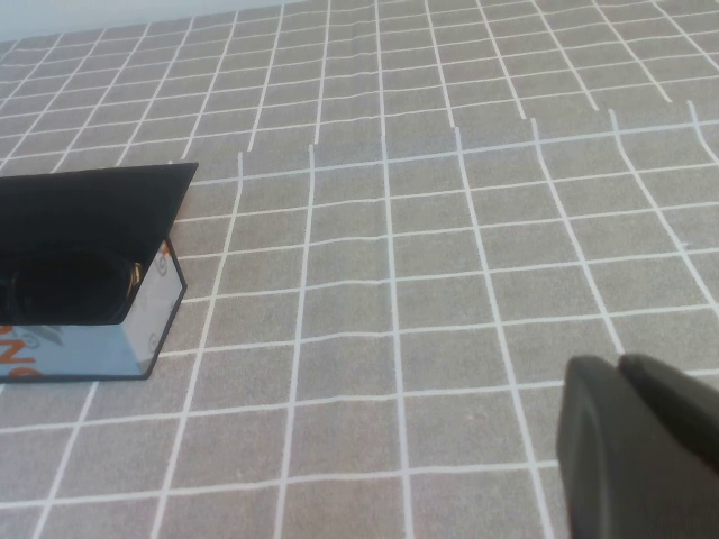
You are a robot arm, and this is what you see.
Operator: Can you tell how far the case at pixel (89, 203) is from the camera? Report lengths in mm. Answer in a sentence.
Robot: The camera is 373 mm from the case at pixel (89, 203).
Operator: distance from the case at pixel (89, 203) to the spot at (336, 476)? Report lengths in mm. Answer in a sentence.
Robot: It comes to 210 mm.
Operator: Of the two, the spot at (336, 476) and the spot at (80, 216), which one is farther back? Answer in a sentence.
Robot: That would be the spot at (80, 216).
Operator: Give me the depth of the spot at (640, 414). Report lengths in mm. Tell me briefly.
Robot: Approximately 93 mm.
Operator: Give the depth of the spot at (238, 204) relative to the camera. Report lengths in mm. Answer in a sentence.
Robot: I'd estimate 430 mm.
